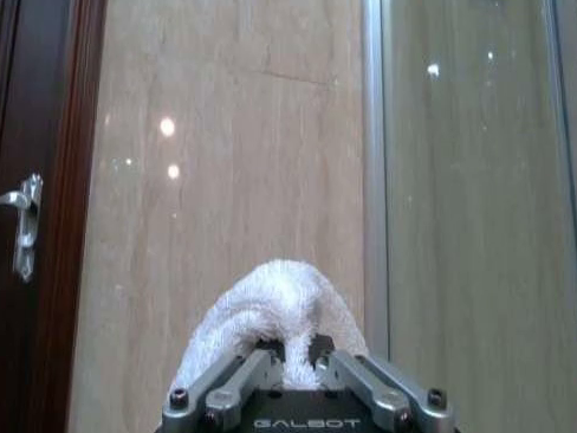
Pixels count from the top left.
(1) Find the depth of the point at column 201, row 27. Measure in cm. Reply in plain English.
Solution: The depth is 73.2cm.
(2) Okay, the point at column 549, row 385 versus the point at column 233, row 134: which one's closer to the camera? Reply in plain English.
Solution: The point at column 549, row 385 is closest.
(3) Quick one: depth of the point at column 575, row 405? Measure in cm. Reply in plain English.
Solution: The point at column 575, row 405 sits about 37.5cm away.
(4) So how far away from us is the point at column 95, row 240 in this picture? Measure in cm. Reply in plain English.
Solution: 62.4cm from the camera.
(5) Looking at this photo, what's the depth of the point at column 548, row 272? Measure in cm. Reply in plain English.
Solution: About 41.2cm from the camera.
